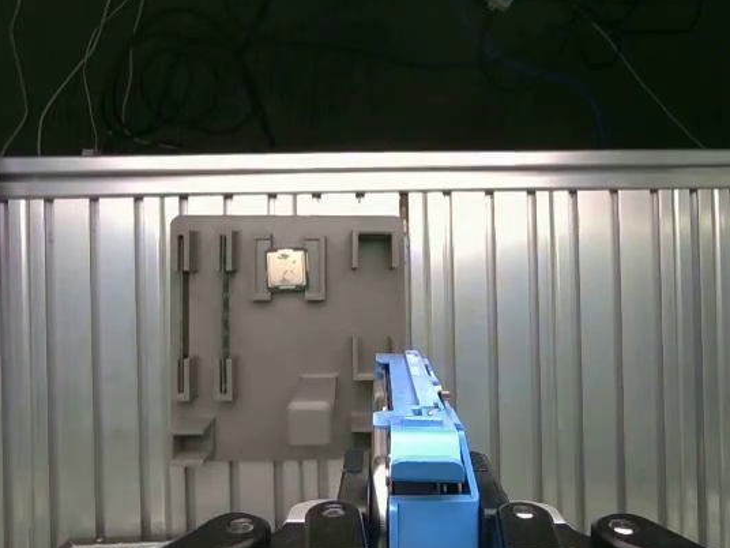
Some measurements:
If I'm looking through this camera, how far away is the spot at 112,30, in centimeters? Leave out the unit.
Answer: 132.1
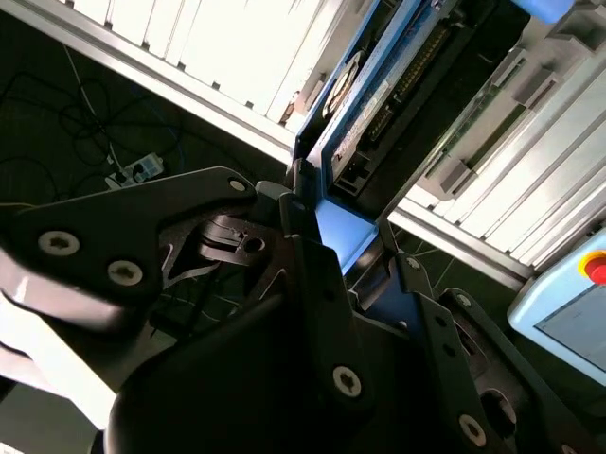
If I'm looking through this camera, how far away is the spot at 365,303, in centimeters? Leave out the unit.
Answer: 12.5
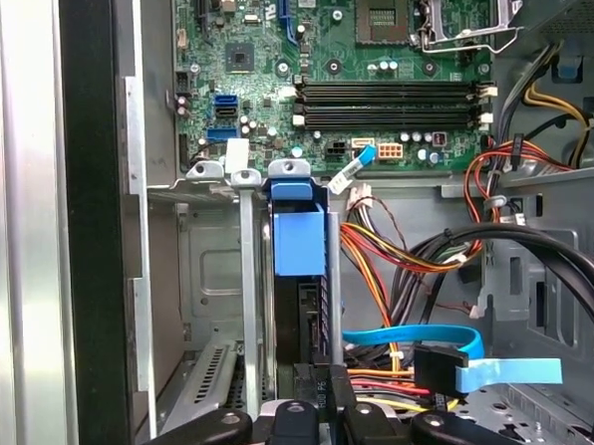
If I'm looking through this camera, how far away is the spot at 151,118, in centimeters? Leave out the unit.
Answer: 24.8
